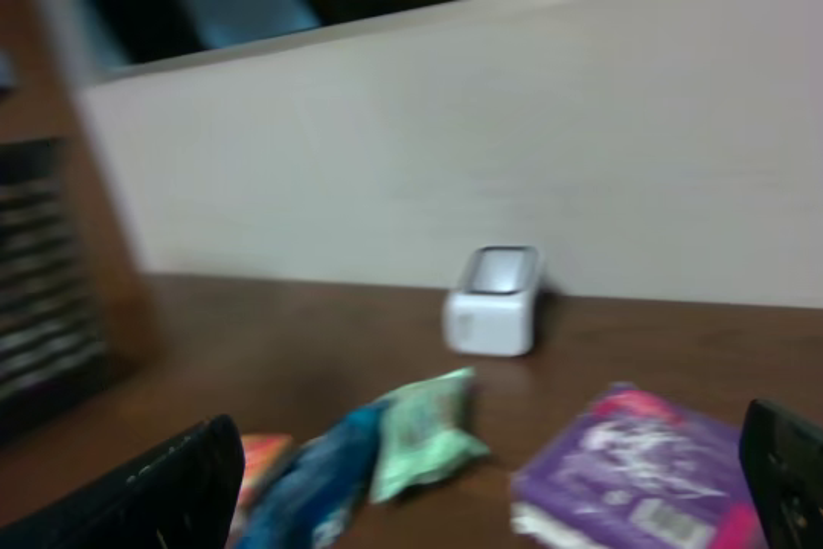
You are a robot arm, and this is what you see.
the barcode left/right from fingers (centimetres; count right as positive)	9.1
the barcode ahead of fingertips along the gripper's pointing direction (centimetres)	10.5
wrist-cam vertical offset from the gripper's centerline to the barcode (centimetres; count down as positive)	14.8
